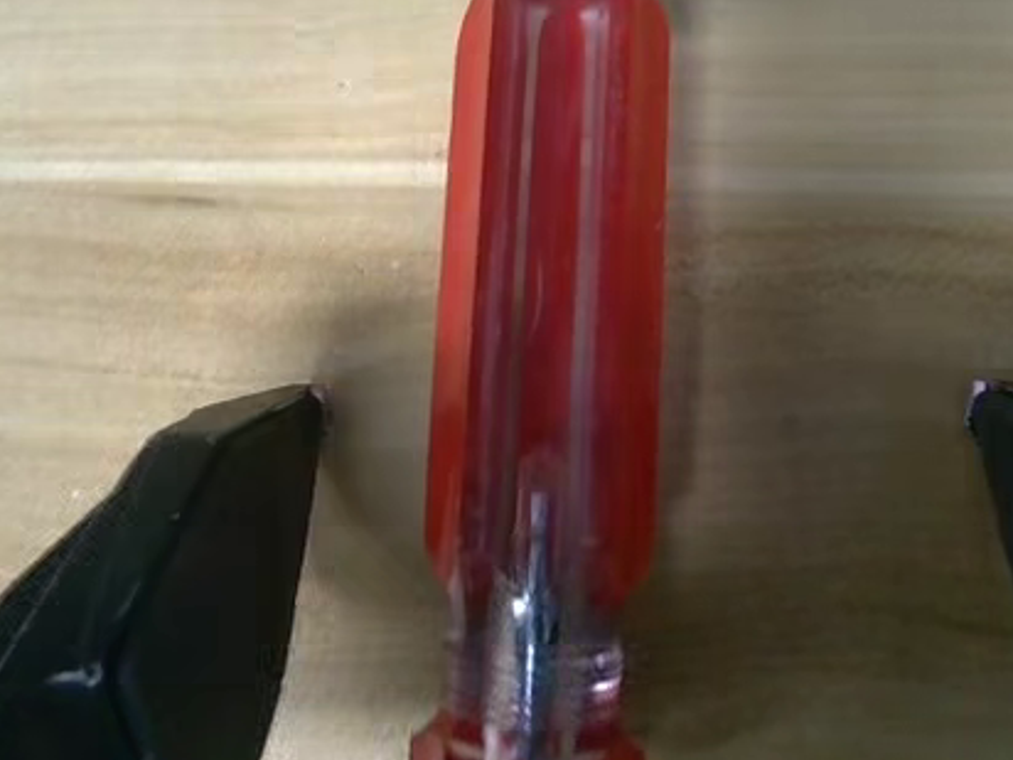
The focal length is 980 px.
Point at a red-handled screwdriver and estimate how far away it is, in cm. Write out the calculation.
Location: (544, 380)
Opposite edges: (434, 377), (660, 391)
Size in the image = sqrt((660 - 434)^2 + (391 - 377)^2) = 226 px
True size: about 2.2 cm
Distance from the camera = focal length * true size / size in the image = 980 * 2.2 / 226 = 9.5 cm
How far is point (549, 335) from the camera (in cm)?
9.2
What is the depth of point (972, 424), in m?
0.10
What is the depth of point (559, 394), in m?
0.09
